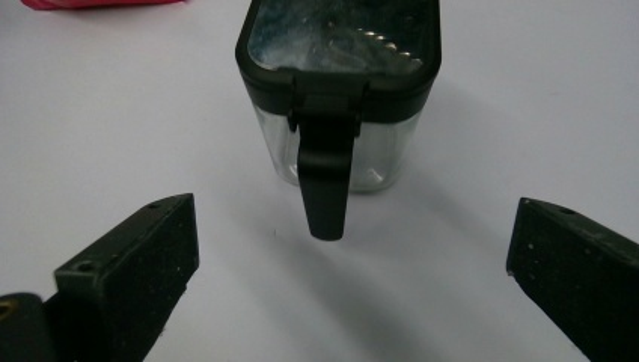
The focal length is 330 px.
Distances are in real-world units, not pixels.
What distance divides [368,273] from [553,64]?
190mm

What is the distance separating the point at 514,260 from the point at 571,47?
0.701 feet

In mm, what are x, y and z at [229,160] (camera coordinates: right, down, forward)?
(-54, -12, 200)

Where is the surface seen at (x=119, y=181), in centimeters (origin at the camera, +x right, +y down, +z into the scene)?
(-12.0, 0.1, 19.7)

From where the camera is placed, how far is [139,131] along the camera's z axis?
0.695ft

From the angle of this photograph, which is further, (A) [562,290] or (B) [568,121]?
(B) [568,121]

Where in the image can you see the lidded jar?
(339, 89)

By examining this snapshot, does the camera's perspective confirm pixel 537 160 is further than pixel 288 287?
Yes

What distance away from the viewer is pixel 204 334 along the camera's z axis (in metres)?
0.16

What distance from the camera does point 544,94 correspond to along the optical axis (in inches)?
8.19

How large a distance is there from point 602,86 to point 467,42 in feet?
0.29

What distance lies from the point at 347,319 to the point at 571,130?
0.568 ft

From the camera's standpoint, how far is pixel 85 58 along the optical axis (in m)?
0.24

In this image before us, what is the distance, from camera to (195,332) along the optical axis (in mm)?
159

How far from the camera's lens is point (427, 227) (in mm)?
175

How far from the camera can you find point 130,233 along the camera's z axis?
0.230 ft

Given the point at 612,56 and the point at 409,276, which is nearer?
the point at 409,276

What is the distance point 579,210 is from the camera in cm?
17.4
